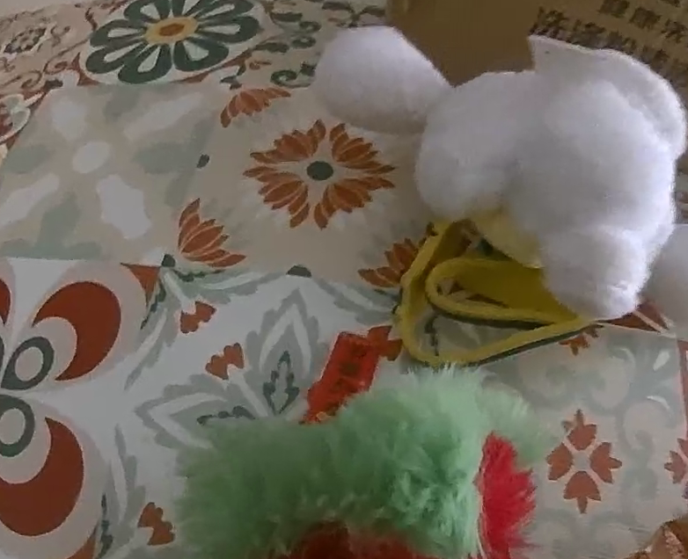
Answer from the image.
### Which of the spot at [201, 271] or the spot at [120, 121] is the shorter distance from the camera? Format: JSON
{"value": "spot at [201, 271]"}

### Is the spot at [240, 224] nearer to the camera than the spot at [478, 170], or the other way round? Format: JSON
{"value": "spot at [478, 170]"}

### Quick check: how far is the spot at [10, 260] from the spot at [201, 271] in inches? Roughly is fine. Format: JSON
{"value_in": 3}

### Tell me the distance between the camera and the spot at [459, 192]. (in inches) Roughly is fine. Format: JSON
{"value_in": 5}

### Estimate the camera's range to the spot at [10, 260]. (in inches) Roughly is fine. Format: JSON
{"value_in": 7}

### I want to know how far the spot at [385, 170] is from the camera. (in inches) Roughly is fine. Format: JSON
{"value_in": 8}

### In the actual world, the spot at [240, 224] is how far from the spot at [385, 170] in inches? Roughly is fine. Format: JSON
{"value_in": 2}

